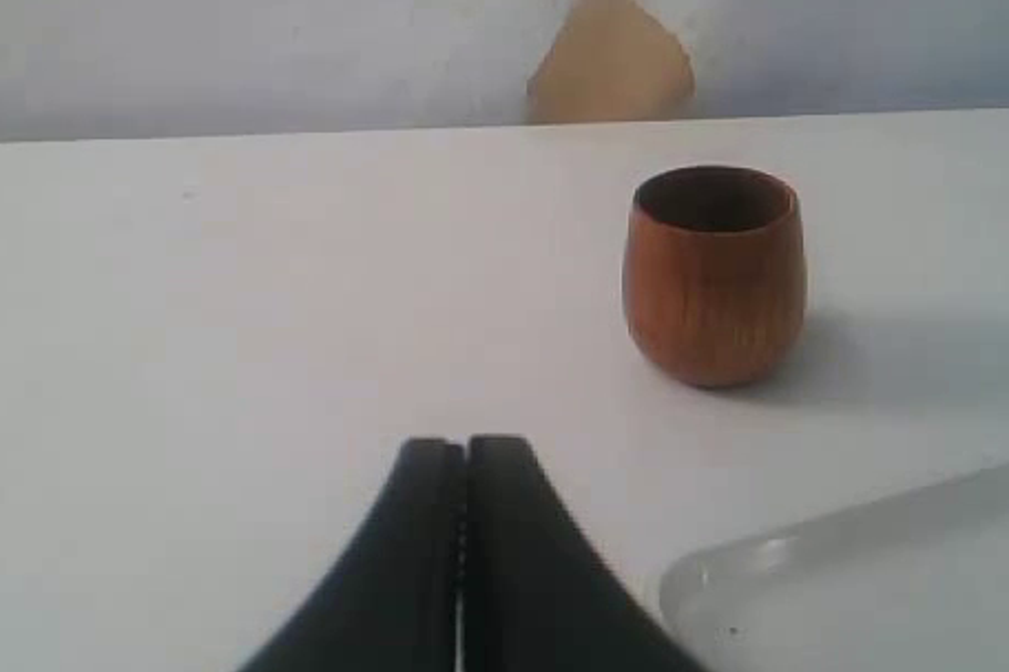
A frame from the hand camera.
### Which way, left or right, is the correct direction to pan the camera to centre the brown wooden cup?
right

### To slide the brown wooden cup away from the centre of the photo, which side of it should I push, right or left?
left

